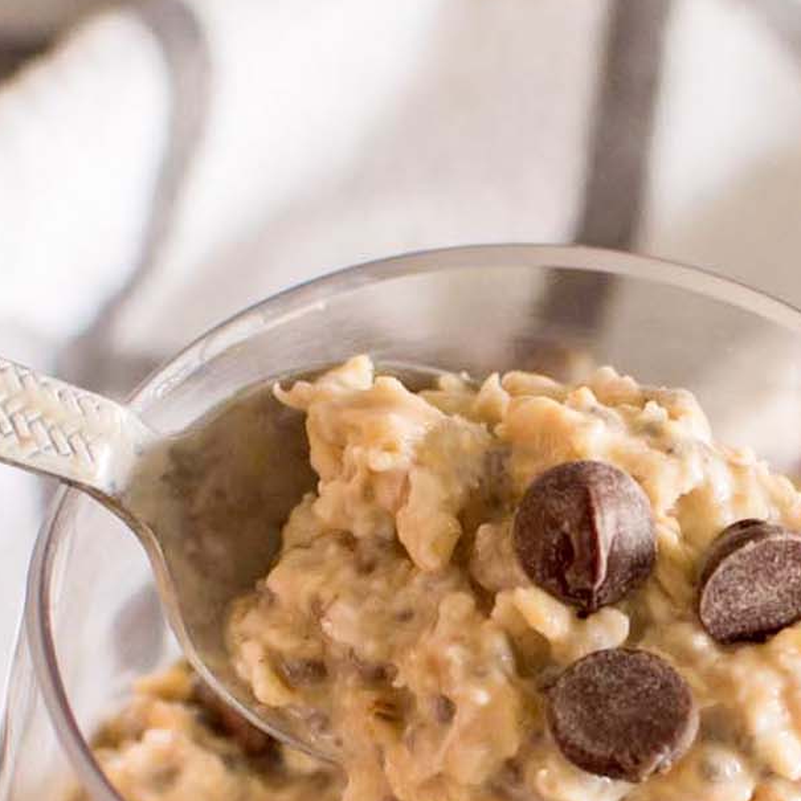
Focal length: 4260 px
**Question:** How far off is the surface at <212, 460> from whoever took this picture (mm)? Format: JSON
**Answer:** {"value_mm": 322}

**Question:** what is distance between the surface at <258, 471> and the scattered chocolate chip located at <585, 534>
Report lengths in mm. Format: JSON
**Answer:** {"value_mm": 38}

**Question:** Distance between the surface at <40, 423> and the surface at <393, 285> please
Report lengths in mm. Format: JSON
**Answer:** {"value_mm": 38}

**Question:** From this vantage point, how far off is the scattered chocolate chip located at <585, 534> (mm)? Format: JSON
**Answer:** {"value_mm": 293}

